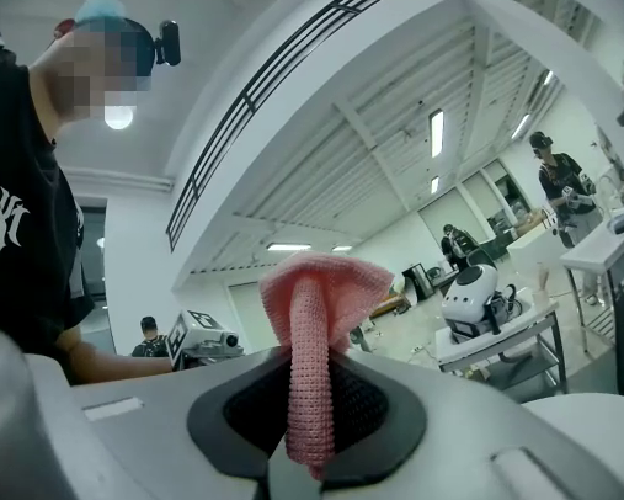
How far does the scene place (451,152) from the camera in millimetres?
3471

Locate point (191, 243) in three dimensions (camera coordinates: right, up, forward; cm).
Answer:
(-169.0, 9.5, 233.5)

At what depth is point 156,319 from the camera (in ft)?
8.535

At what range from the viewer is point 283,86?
1.391m

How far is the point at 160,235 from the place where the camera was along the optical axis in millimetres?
3302

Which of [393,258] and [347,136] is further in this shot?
[393,258]

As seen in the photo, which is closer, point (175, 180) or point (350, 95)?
point (350, 95)

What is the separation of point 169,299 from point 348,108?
4109 mm

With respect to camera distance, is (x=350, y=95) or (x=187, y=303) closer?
(x=350, y=95)

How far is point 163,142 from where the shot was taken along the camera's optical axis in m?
2.871

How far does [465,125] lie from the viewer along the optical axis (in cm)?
267.5

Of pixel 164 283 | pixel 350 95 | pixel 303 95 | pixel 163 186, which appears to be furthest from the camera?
pixel 163 186

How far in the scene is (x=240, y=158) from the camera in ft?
5.528

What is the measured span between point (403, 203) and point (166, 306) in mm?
6327

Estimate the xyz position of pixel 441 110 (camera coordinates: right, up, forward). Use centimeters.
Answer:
(164.0, 176.7, 174.5)

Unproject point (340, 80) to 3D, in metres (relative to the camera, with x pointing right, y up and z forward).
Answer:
(0.225, 1.325, 1.150)

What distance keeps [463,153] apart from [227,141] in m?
5.431

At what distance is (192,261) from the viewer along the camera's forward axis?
8.374ft

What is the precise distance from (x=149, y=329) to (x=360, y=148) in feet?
11.756

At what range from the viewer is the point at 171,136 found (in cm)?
286.2

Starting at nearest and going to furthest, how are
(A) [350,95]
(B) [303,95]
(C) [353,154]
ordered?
(B) [303,95] → (A) [350,95] → (C) [353,154]

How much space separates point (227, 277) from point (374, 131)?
13.386ft

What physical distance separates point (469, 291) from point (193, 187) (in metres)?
3.552
